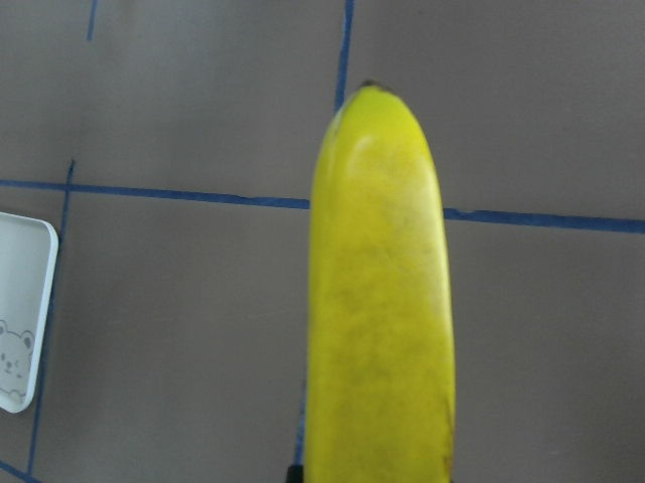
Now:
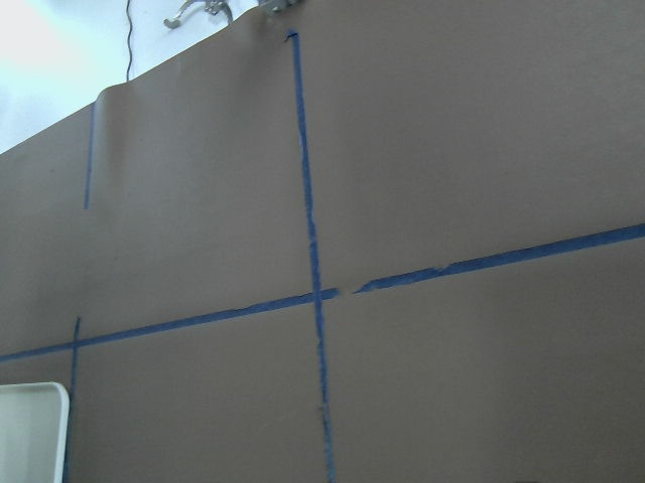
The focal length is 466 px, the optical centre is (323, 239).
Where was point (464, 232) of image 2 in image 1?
[500, 181]
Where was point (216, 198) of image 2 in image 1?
[237, 68]
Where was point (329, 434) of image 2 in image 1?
hidden
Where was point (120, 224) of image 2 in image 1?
[126, 69]
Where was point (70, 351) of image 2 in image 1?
[61, 193]
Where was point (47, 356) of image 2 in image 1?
[37, 192]
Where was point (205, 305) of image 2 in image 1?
[208, 183]
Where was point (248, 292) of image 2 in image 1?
[256, 182]
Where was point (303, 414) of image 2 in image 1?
[291, 315]
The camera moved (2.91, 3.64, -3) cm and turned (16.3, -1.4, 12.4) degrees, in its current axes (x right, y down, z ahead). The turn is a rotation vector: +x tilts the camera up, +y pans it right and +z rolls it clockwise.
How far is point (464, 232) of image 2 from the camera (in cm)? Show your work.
In image 1: (500, 181)
Lens distortion: small
Without the rotation = (500, 181) rotated by (-16.3, 1.4, -12.4) degrees = (510, 275)
Parallax in x = 510 - 464 = 46 px
Pixels from centre = 510 - 323 = 187 px
Depth = (focal length * move right - pixels from centre * move ahead) / parallax = (466 * 2.91 - 187 * (-3)) / 46 = (1356.06 - (-561)) / 46 = 1917.06 / 46 = 41.7 cm
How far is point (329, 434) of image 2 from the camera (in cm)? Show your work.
In image 1: hidden, so can't triangulate
Depth: about 44.0 cm
